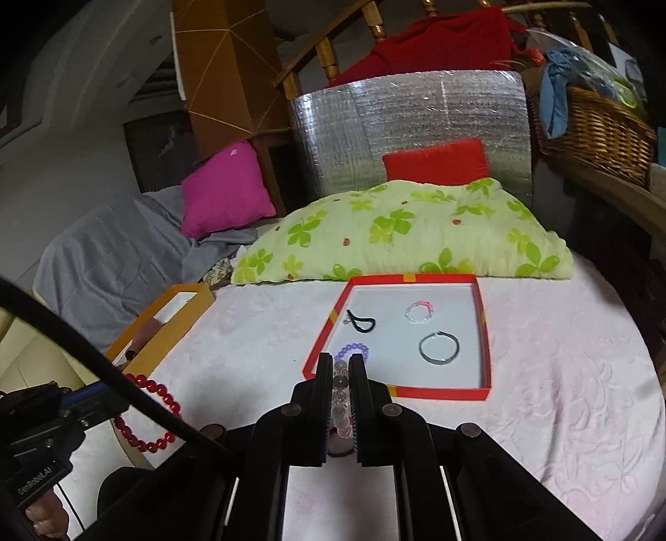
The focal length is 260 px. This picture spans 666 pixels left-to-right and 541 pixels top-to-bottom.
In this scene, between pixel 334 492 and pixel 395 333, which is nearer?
pixel 334 492

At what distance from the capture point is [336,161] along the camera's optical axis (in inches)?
41.43

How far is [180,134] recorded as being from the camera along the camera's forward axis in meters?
3.314

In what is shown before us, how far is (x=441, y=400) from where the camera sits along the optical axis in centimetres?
30.0

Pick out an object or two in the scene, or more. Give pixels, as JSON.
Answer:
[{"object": "pale pink bead bracelet", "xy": [340, 400]}]

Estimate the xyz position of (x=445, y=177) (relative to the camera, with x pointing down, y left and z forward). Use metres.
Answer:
(-0.439, -0.410, 0.840)

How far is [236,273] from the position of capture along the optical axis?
0.716 metres

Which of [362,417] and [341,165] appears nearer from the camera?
[362,417]

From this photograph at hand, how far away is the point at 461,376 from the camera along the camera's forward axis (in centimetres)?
31.7

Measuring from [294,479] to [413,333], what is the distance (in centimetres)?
28.9

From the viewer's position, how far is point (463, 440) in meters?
0.062

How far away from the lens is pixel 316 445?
6.6 cm

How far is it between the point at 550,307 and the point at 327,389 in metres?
0.502

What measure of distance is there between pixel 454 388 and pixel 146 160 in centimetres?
500.9

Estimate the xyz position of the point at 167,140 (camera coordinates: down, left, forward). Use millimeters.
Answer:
(-2724, 3013, 3199)

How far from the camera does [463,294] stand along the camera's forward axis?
45.4 centimetres

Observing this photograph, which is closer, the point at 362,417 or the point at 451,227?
the point at 362,417

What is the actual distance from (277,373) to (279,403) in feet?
0.209
